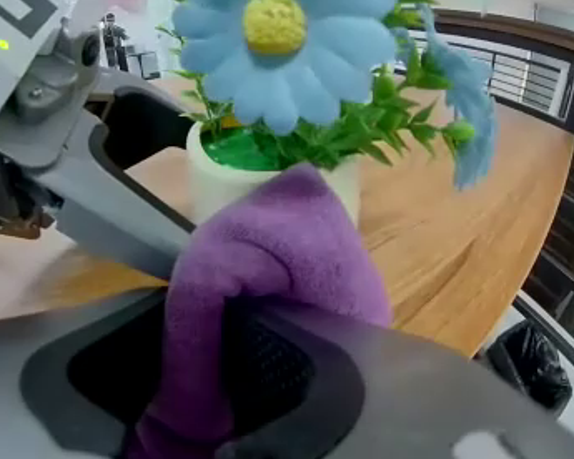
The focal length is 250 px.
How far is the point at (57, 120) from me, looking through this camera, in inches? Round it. Roughly 3 in.
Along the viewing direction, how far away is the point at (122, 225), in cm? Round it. Roughly 10 cm.
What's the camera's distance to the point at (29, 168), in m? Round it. Roughly 0.06 m.
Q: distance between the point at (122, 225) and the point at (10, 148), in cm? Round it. Roughly 6 cm.
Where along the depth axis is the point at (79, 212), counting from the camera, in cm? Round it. Roughly 9 cm.
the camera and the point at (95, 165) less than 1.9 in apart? No.
